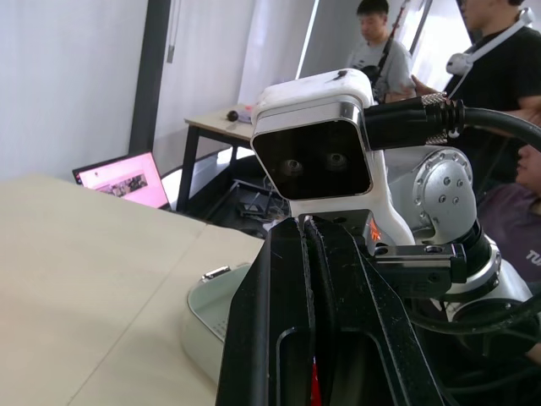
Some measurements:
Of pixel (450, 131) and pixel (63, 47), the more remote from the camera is pixel (63, 47).
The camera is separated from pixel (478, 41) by 1046 millimeters.
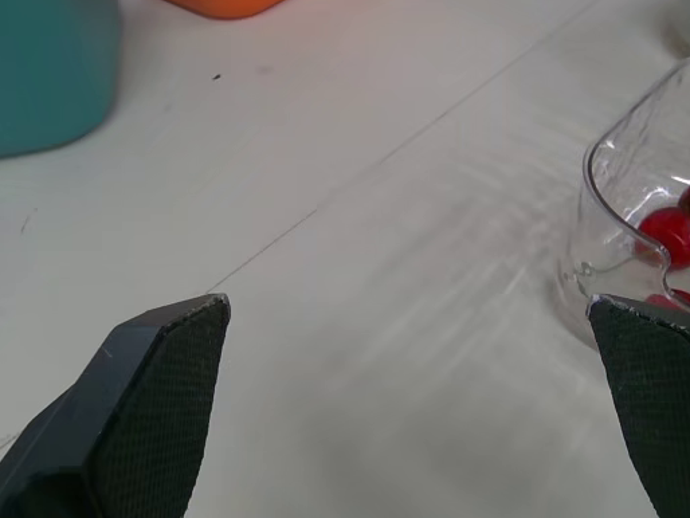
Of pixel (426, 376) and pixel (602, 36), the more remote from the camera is pixel (602, 36).
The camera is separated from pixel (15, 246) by 304 millimeters.
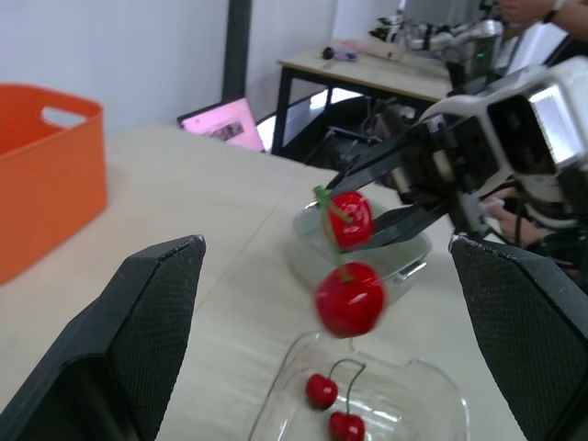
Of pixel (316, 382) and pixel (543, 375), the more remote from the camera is pixel (316, 382).
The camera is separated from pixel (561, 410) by 61 millimeters.
